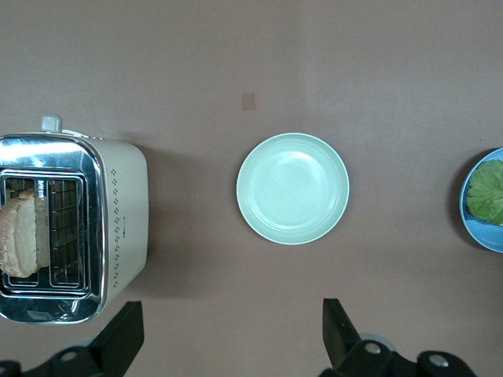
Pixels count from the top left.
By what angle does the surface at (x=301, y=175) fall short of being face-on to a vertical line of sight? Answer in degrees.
roughly 1°
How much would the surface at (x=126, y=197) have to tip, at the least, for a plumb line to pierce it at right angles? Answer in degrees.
roughly 89°
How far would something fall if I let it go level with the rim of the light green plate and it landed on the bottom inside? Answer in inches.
roughly 0.5 inches
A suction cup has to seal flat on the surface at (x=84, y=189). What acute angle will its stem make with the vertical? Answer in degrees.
roughly 6°
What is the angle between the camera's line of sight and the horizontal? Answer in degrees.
roughly 84°
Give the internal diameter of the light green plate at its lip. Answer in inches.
roughly 7.3 inches
